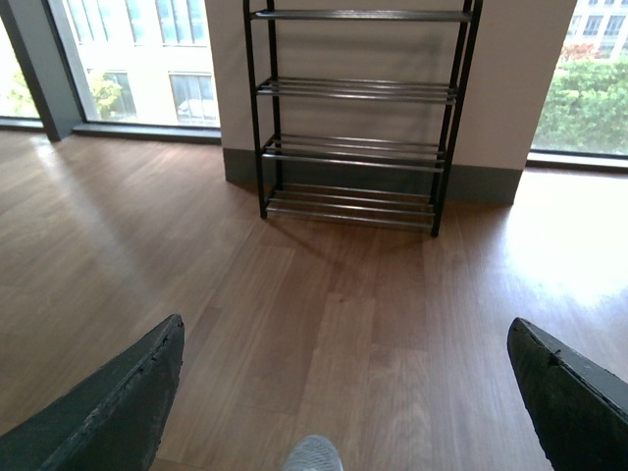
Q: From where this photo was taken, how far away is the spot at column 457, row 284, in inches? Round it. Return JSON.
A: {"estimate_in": 35}
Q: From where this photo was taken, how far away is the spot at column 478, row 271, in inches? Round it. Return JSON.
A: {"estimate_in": 36}
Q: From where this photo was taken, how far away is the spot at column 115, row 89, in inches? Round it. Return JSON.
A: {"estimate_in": 64}
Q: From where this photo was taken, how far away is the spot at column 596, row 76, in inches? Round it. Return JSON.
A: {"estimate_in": 51}
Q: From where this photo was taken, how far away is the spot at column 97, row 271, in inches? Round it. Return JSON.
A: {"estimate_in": 36}
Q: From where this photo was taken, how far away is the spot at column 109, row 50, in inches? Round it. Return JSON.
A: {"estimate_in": 61}
